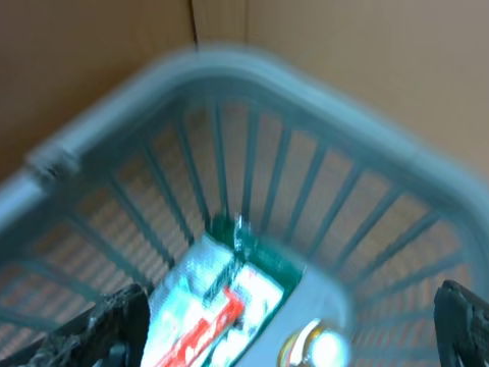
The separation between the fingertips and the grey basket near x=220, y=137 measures 23.4 cm.
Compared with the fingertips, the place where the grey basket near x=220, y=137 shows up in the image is higher.
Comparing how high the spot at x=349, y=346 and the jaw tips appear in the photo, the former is lower.
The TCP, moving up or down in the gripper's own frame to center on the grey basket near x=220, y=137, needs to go 2.3 cm down.
